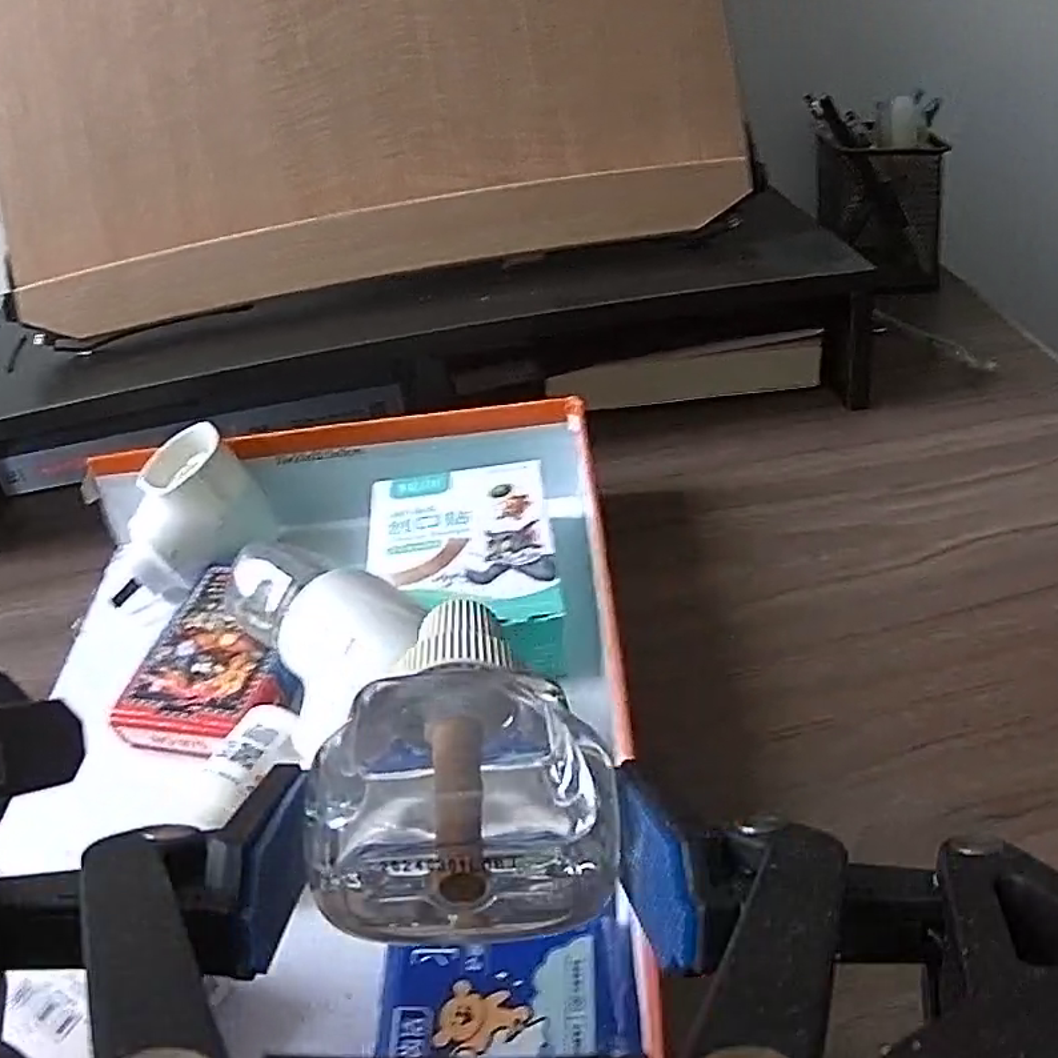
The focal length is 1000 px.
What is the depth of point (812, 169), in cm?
60.4
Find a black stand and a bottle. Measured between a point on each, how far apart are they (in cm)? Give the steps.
Black stand: at (475, 332), depth ≈ 43.1 cm
Bottle: at (489, 820), depth ≈ 11.7 cm
Offset in the image plane ≈ 12.8 cm
Depth offset = 43.1 − 11.7 = 31.4 cm
Straight-line distance = √(offset in the image plane² + depth offset²) = √(12.8² + 31.4²) = 33.9 cm
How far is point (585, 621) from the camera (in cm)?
34.8
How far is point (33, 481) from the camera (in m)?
0.520
